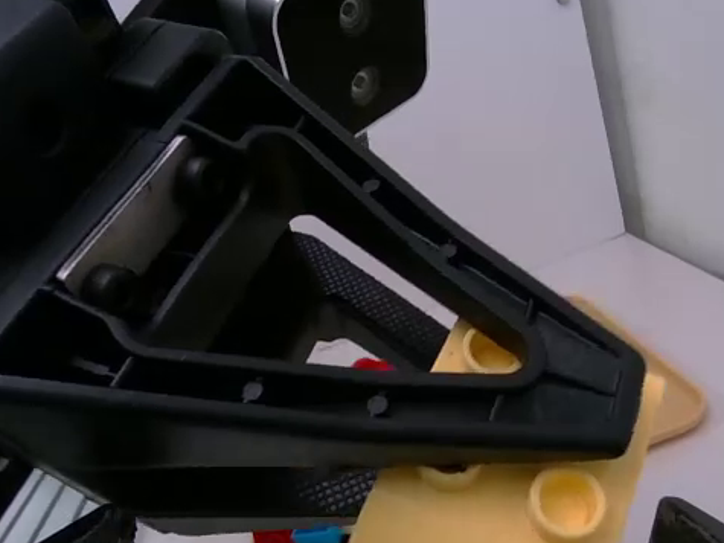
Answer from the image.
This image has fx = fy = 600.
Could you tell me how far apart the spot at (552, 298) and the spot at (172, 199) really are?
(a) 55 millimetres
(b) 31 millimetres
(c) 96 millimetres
(a)
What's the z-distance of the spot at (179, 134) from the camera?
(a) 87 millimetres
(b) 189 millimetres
(a)
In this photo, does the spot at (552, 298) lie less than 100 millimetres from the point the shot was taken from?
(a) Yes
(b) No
(a)
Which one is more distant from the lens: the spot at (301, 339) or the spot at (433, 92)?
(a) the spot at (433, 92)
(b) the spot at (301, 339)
(a)
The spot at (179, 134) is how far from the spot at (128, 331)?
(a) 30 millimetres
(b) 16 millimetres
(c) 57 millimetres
(a)
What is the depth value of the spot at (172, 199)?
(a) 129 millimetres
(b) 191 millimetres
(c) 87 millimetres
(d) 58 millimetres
(c)
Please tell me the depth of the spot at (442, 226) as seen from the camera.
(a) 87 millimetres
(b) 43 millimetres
(a)
